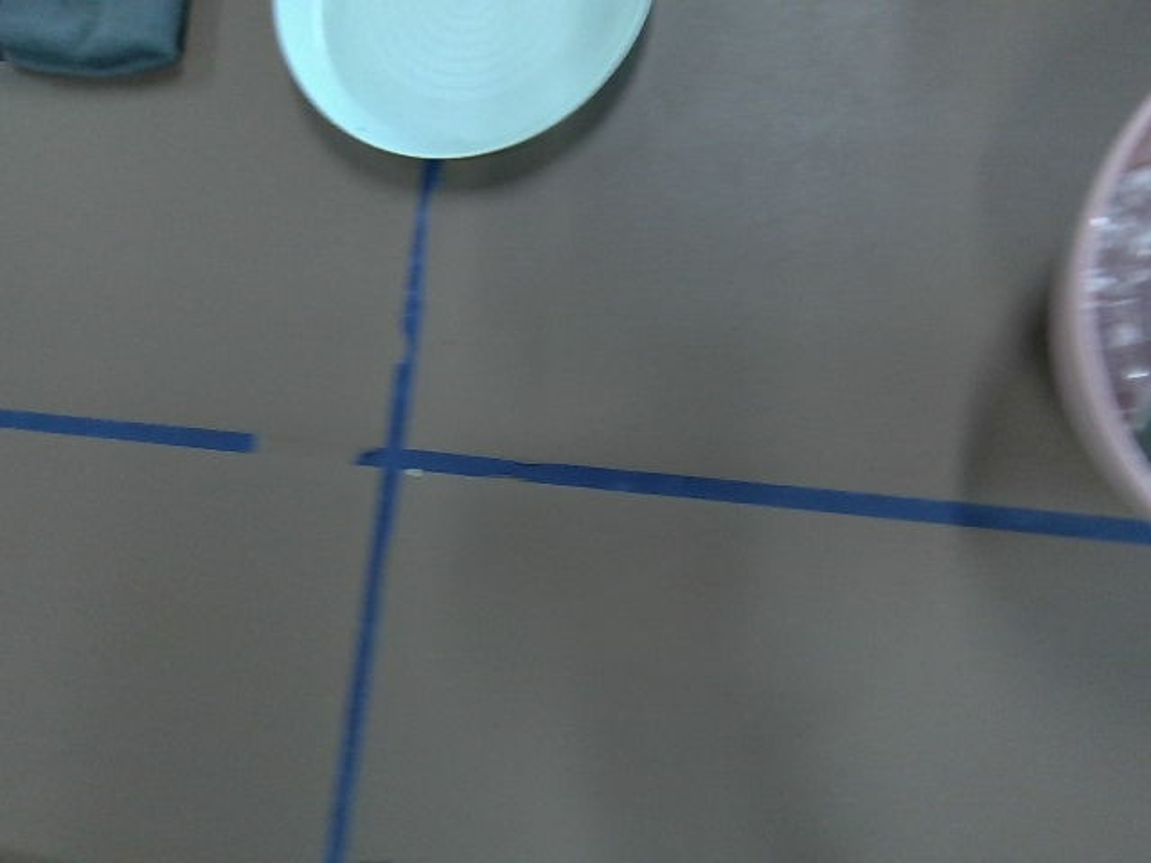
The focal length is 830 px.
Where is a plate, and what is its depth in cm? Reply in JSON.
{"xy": [428, 80], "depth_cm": 40.4}
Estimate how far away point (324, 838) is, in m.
0.392
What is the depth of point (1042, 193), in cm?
35.3
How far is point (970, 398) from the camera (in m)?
0.354
